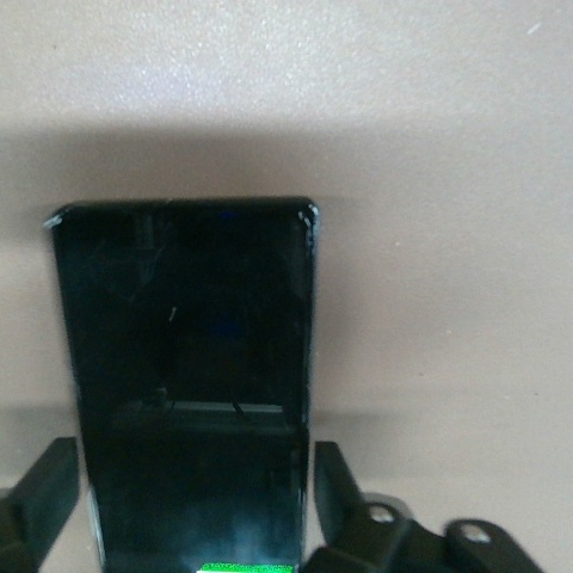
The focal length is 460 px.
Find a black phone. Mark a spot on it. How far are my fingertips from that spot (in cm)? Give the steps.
Where the fingertips would meet: pixel (200, 456), depth ≈ 16.4 cm
Black phone: pixel (184, 358), depth ≈ 12.2 cm
Forward = object depth - fingertip depth = 12.2 - 16.4 = -4.2 cm
Right of the fingertips ≈ -0.2 cm
Down from the fingertips ≈ -4.1 cm
Straight-line distance = sqrt(forward^2 + right^2 + down^2) = sqrt((-4.2)^2 + (-0.2)^2 + (-4.1)^2) = 5.9 cm
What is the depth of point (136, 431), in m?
0.130
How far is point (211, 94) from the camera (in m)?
0.122
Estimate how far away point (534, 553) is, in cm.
17.4
